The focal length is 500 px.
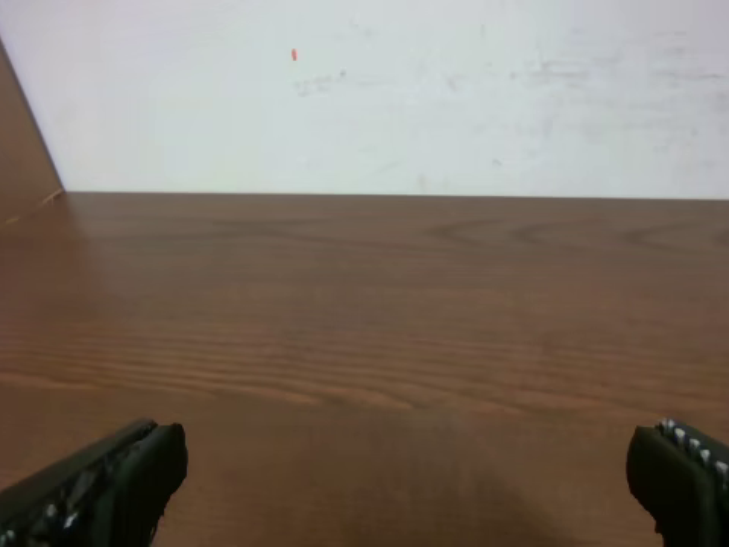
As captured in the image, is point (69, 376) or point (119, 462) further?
point (69, 376)

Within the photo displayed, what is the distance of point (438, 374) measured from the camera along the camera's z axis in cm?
34.5

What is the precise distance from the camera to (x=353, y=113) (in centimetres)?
58.1

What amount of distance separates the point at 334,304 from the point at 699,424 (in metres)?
0.280

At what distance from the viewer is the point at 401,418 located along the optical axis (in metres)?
0.314

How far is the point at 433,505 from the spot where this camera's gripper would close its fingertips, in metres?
0.191

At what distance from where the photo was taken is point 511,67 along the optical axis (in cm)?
52.3

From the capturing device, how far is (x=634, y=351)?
0.344m

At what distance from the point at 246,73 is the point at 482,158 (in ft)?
0.952

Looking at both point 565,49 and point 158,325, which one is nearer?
point 158,325

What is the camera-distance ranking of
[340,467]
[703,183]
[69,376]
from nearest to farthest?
[340,467], [69,376], [703,183]

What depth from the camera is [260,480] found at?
286 mm

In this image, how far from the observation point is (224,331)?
0.410 metres

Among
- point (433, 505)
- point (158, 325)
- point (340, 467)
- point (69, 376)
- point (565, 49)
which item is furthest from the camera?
point (565, 49)

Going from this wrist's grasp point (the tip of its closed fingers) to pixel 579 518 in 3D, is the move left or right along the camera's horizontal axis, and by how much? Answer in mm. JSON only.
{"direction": "right", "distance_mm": 103}

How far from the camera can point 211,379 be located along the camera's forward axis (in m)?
0.363

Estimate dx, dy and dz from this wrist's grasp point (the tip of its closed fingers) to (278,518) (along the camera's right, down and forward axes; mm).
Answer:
(-53, 96, 170)

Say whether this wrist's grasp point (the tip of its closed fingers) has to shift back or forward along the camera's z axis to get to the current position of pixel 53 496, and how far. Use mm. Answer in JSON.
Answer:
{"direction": "back", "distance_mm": 25}

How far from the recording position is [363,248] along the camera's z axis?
0.511m

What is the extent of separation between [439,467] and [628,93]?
1.496 ft

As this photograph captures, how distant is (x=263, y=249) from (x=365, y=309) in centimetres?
15.7

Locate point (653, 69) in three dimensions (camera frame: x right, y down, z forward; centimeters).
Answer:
(30.7, -21.8, 49.5)

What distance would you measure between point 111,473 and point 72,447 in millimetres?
287

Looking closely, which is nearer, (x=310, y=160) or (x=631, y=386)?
(x=631, y=386)

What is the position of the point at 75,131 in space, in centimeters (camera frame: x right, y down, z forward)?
(-36.6, -18.1, 66.0)

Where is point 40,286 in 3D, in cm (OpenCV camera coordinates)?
(-30.5, 1.2, 49.4)

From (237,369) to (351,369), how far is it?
3.28 inches
